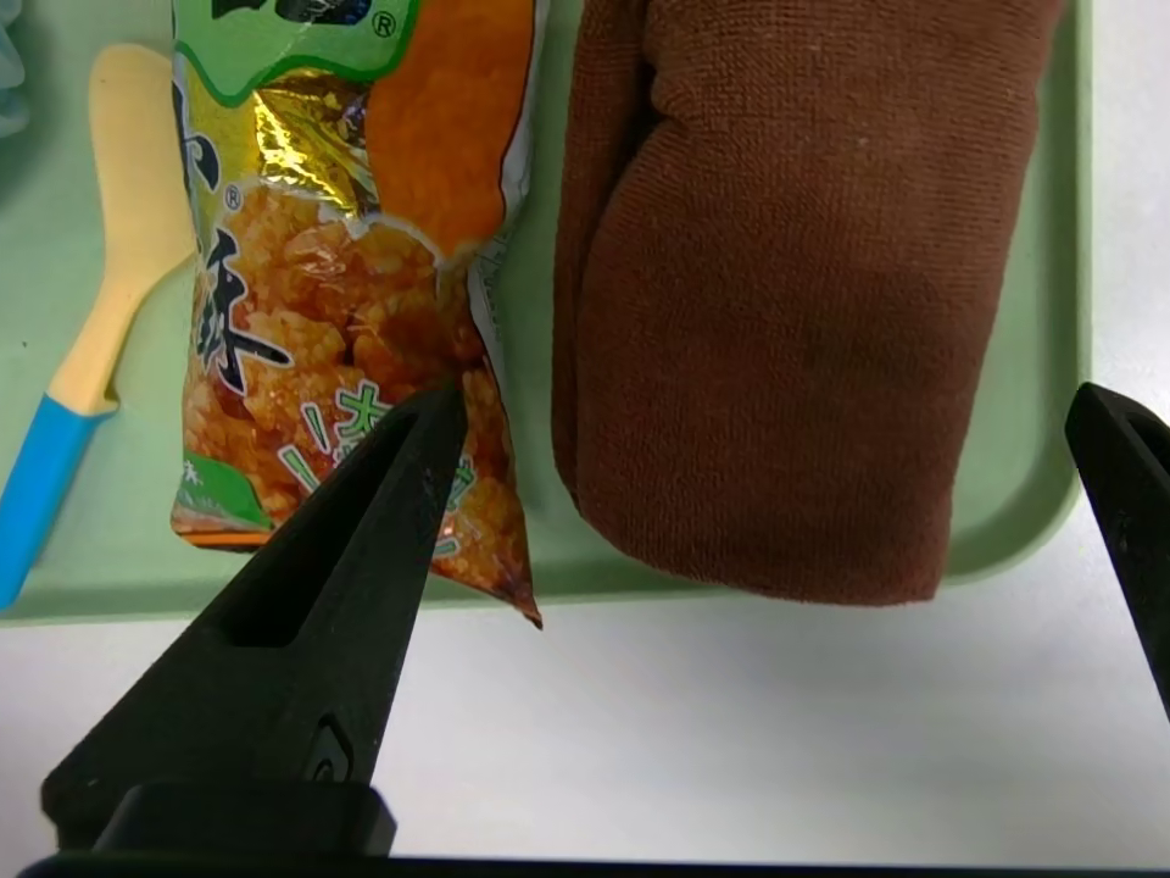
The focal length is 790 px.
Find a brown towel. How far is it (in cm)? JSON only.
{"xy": [800, 144], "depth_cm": 12.2}
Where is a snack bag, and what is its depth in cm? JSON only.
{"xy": [350, 99], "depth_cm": 14.1}
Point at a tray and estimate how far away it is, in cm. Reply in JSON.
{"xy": [117, 568], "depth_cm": 25.3}
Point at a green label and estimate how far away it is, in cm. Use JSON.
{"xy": [215, 485], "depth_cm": 16.7}
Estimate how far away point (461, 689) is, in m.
0.248
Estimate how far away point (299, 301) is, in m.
0.143
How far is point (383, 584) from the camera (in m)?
0.089
